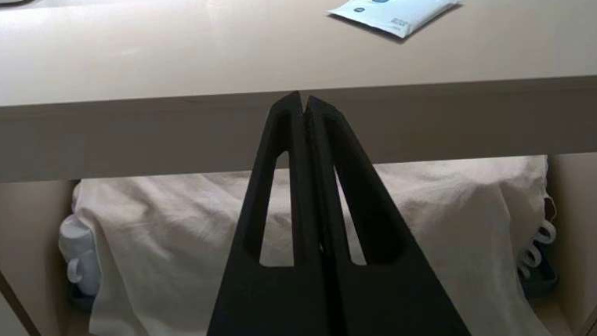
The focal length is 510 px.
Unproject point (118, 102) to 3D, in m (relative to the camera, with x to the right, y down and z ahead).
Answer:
(-0.164, -0.060, 0.449)

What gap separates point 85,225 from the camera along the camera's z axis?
0.752 m

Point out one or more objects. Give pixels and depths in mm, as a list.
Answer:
- table [228,50]: 510 mm

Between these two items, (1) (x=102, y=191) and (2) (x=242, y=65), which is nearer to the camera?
(2) (x=242, y=65)

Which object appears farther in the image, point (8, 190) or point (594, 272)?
point (594, 272)

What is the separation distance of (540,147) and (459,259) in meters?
0.299

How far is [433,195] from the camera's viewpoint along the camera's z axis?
2.532ft

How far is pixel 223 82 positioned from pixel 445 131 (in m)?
0.218

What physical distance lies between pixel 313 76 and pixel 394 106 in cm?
7.9

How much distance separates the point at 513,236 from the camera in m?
0.794

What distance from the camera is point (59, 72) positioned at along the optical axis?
484mm

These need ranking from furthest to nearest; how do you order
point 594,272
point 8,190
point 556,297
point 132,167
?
point 556,297 > point 594,272 > point 8,190 > point 132,167

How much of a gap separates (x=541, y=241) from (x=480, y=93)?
1.461ft

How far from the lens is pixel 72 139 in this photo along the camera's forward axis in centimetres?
47.3

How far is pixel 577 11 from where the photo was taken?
563 millimetres

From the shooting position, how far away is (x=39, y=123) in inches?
18.03

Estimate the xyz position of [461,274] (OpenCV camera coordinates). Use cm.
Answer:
(24.1, 15.7, 79.4)

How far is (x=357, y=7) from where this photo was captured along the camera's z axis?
56.7 centimetres
